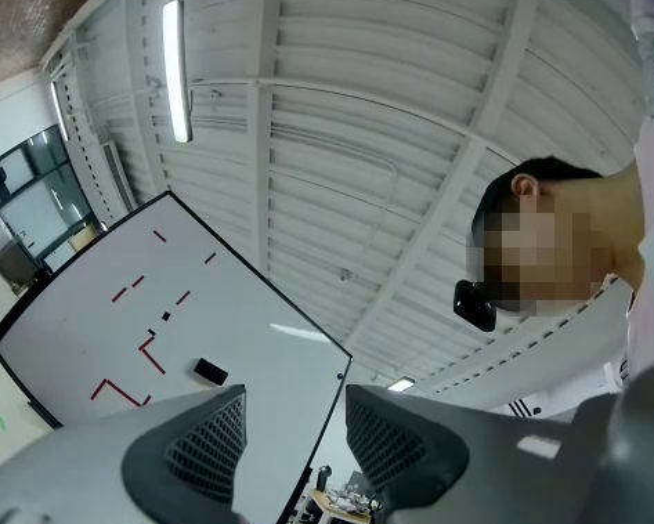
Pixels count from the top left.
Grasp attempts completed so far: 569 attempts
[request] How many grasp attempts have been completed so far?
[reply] So far, 569 grasp attempts have been completed.
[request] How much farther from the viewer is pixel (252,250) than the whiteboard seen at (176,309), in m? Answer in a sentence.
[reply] The front-to-back separation from the whiteboard seen at (176,309) back to pixel (252,250) is 1.91 metres.
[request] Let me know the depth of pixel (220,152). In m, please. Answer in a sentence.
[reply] The z-distance from the camera to pixel (220,152) is 1.94 metres.
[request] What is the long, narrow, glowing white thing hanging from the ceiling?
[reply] A light fixture
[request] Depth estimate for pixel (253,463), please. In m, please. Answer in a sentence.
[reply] Looking through the camera, pixel (253,463) is about 0.50 metres away.
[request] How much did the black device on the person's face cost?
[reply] Can't tell from the photo
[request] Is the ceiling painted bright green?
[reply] No, it's white
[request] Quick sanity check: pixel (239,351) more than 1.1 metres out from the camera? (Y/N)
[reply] N.
